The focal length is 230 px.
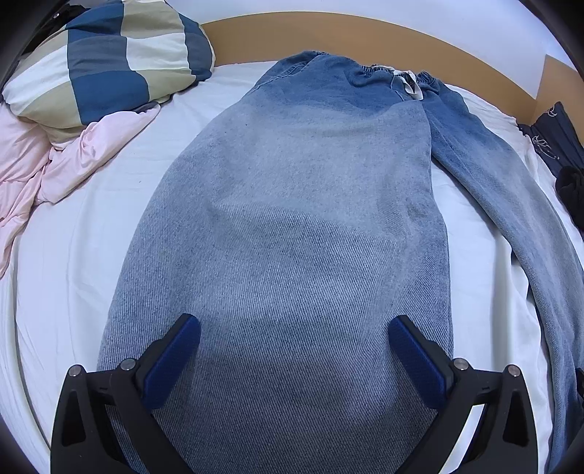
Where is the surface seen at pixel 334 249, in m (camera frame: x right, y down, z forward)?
(0.023, 0.000, 0.122)

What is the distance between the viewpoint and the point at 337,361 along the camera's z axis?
0.10 m

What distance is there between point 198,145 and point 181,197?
5.9 centimetres

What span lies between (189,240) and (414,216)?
0.15 metres

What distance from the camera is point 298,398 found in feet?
0.28

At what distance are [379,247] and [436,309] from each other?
1.97 inches

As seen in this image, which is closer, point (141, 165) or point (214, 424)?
point (214, 424)

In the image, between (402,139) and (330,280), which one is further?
(402,139)

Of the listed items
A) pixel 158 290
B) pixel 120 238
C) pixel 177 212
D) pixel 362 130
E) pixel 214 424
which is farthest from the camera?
pixel 362 130

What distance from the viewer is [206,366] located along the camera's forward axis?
0.307 ft

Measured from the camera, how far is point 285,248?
124 millimetres

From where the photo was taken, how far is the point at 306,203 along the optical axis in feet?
0.49

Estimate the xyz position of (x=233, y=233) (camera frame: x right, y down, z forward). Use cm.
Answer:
(-3.5, -0.9, 13.0)

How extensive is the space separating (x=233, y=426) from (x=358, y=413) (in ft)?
0.19

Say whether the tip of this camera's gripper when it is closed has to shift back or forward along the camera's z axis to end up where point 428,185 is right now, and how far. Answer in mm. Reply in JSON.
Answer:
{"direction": "forward", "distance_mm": 31}

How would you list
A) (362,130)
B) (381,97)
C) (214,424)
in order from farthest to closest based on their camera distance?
(381,97), (362,130), (214,424)

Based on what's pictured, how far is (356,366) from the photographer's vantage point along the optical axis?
9.4cm

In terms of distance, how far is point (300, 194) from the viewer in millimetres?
160

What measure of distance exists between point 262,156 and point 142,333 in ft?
0.56

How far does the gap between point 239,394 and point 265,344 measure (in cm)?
2.9

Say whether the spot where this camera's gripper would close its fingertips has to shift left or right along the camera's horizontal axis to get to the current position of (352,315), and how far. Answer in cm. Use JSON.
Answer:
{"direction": "right", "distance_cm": 3.0}

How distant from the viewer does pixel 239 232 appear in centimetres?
13.0

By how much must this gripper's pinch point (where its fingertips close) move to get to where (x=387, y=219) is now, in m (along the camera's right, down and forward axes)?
(0.062, -0.054, 0.006)

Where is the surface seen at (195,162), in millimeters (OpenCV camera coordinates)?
(-72, -66, 149)

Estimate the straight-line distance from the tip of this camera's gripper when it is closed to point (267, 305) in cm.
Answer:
2.5

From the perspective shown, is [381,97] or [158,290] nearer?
[158,290]

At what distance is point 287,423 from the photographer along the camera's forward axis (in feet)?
0.26
